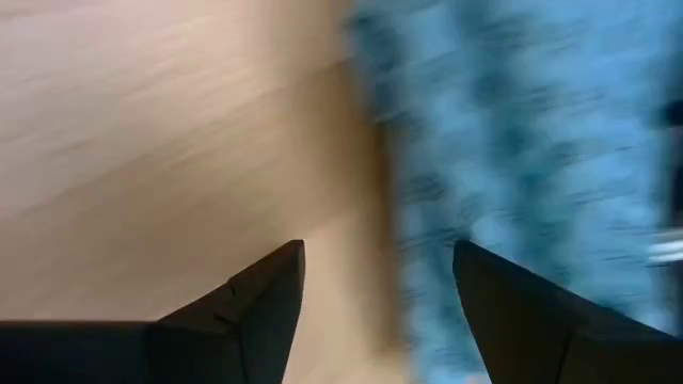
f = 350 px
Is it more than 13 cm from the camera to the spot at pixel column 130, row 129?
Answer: no
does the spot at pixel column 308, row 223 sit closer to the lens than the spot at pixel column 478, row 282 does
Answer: no
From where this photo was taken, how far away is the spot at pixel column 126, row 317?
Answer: The spot at pixel column 126, row 317 appears at a camera distance of 10.3 cm.
